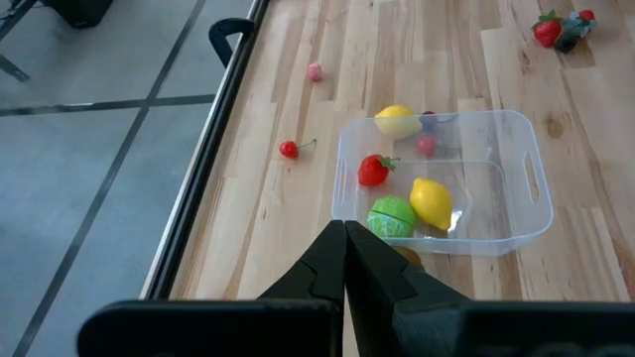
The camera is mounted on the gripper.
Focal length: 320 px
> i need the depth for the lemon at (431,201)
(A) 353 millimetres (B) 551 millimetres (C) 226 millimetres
A
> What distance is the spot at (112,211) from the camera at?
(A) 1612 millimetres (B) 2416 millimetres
A
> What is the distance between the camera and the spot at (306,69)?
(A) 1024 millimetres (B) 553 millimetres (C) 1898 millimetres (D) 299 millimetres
B
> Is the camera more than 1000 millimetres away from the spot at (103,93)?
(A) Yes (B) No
A
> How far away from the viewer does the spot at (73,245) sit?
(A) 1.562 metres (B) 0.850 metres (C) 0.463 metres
A
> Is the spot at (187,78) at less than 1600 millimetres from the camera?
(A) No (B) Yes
A
